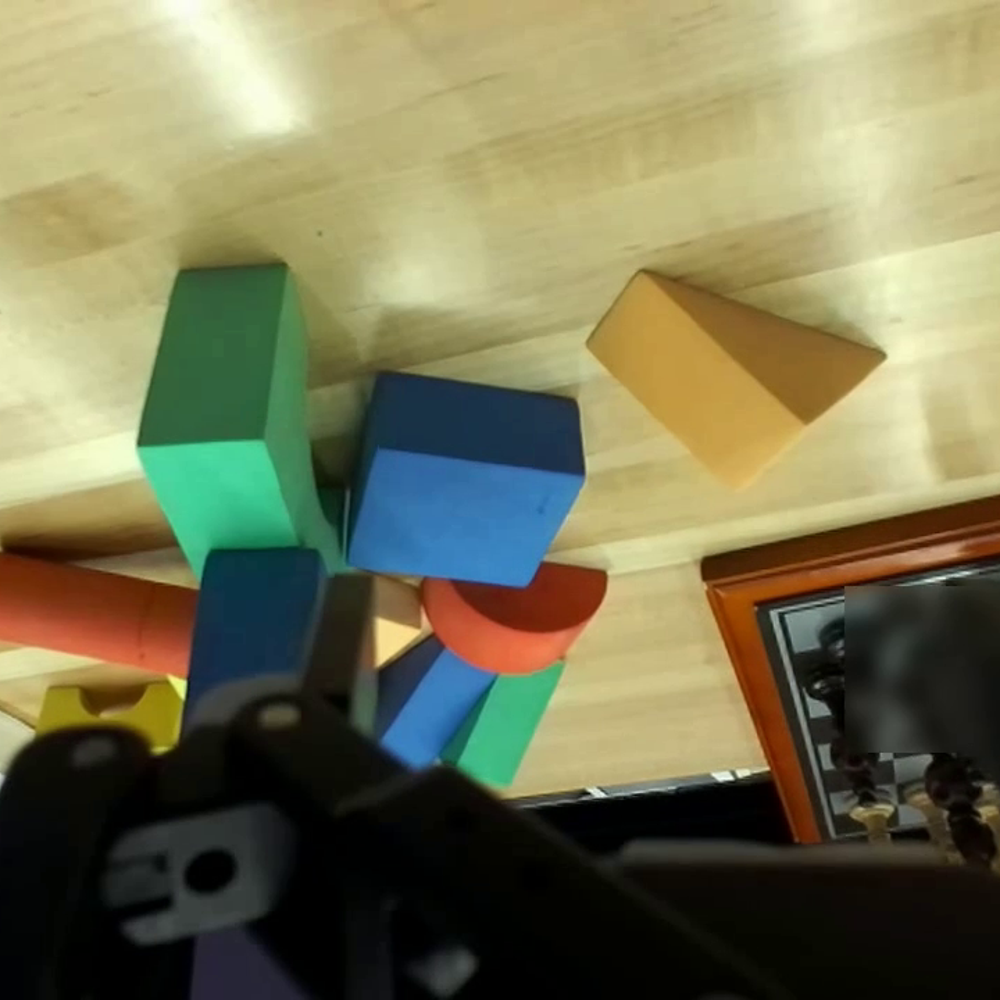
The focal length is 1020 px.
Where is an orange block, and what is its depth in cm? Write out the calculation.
Location: (736, 372)
Opposite edges: (658, 275), (806, 424)
Apparent span = sqrt((806 - 658)**2 + (424 - 275)**2) = 210 px
Physical span ~ 6.7 cm
Distance from the camera = focal length * physical span / apparent span = 1020 * 6.7 / 210 = 32.5 cm
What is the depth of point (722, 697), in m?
0.579
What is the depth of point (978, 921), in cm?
8.7
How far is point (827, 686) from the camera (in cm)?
50.6
